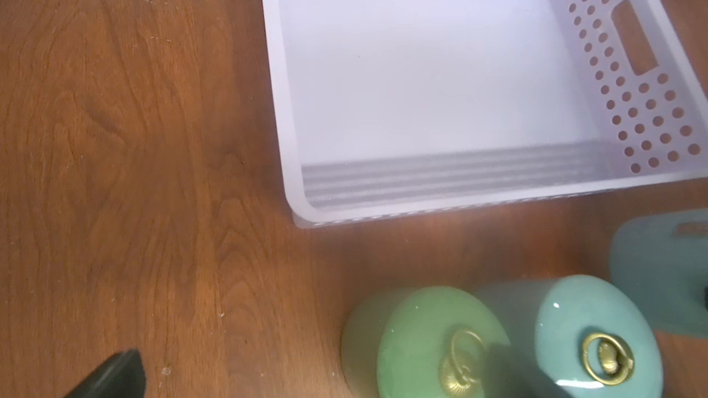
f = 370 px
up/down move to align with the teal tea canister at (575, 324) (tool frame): down 8.4 centimeters
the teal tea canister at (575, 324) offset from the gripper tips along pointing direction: 7.9 centimeters
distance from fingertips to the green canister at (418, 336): 11.2 centimeters
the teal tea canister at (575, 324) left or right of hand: right
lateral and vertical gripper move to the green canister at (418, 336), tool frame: right 5.1 centimeters, down 7.5 centimeters
